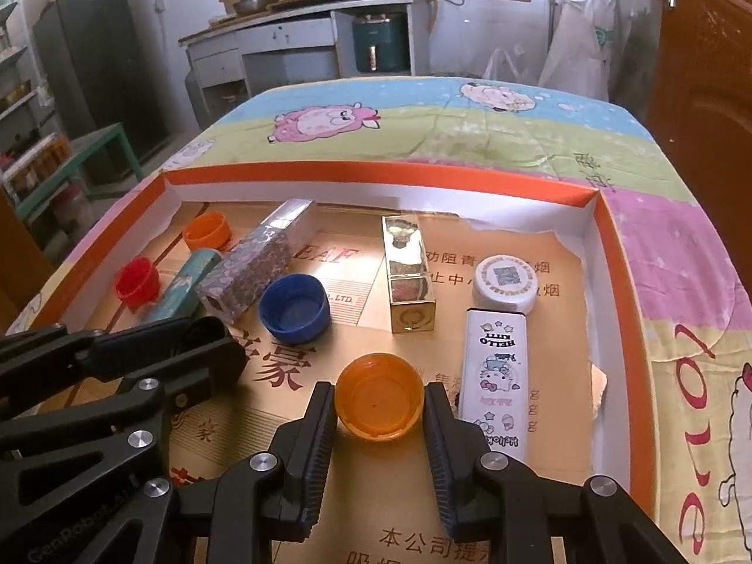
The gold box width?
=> approximately 0.7 inches
